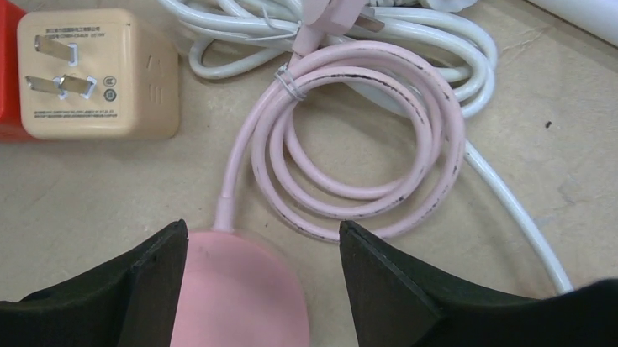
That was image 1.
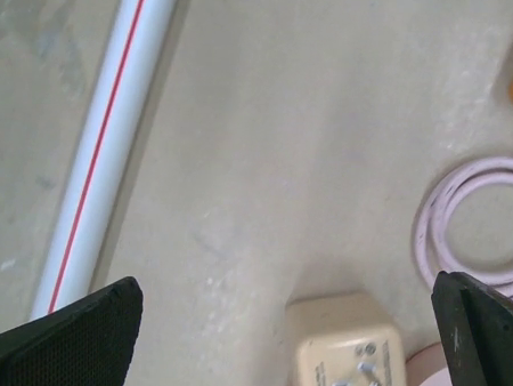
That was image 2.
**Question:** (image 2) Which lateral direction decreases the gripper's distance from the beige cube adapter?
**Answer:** Right.

